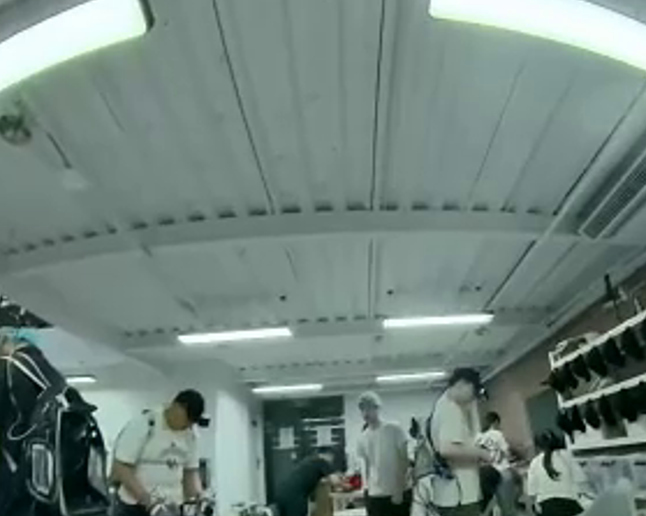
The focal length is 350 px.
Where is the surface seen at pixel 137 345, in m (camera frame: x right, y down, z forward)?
(-2.580, 1.077, 4.729)

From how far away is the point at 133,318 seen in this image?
4.479 metres

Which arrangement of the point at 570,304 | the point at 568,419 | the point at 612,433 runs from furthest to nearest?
1. the point at 570,304
2. the point at 568,419
3. the point at 612,433

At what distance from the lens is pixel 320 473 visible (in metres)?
3.745

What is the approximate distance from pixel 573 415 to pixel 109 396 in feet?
20.820

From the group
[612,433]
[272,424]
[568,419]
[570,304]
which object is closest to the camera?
[612,433]

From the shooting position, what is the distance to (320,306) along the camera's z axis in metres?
4.393

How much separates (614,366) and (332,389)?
4278mm

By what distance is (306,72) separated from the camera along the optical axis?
1.929 metres

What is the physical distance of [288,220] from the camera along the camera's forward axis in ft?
9.392

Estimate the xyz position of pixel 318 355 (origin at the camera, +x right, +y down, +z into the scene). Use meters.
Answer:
(-0.110, 1.520, 5.509)

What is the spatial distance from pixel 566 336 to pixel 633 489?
253.8 centimetres

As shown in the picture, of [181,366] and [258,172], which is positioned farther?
[181,366]

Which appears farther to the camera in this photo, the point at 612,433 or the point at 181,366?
the point at 181,366

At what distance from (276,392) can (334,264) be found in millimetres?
3109

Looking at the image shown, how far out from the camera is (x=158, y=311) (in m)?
4.329

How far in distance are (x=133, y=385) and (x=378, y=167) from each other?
5037 millimetres

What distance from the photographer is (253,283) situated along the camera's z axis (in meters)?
3.869

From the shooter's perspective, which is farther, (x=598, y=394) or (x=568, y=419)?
(x=568, y=419)

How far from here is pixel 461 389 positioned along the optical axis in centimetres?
194.3

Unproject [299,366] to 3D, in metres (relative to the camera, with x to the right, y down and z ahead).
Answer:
(-0.417, 1.714, 5.555)

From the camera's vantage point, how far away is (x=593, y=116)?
6.107 ft

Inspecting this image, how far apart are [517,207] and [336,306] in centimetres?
246.3
